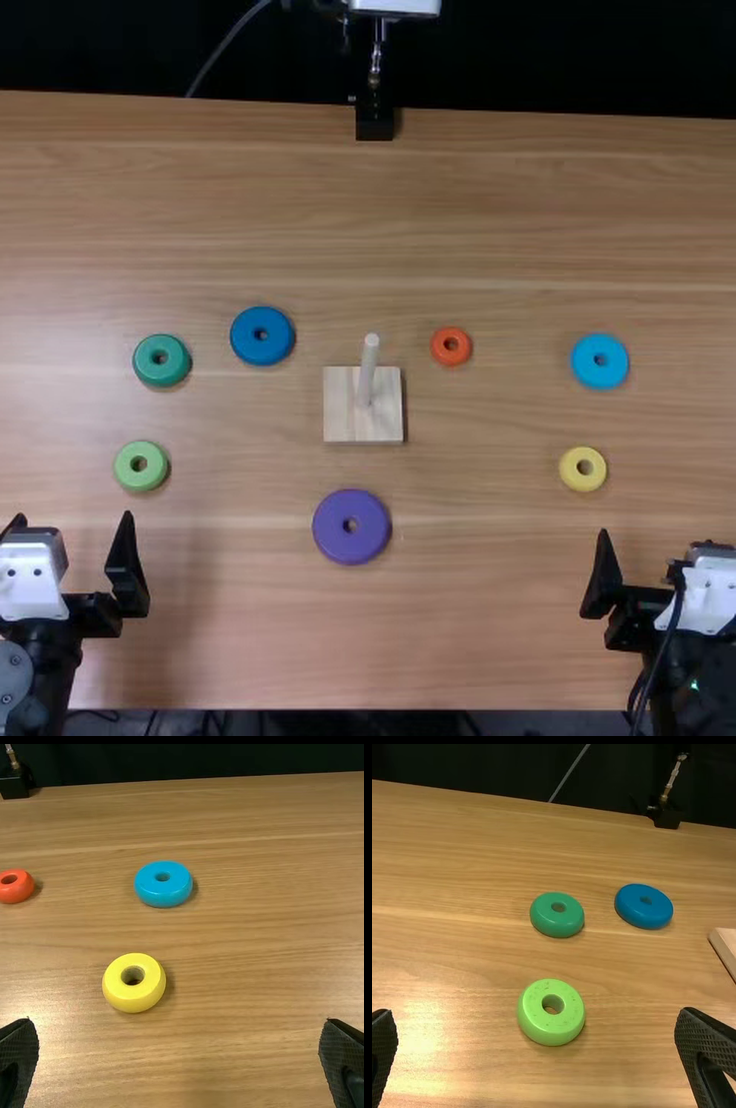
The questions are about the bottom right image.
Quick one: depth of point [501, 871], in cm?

37.6

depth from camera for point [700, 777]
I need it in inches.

25.8

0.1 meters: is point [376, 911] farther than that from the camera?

yes

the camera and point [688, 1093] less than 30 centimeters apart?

yes

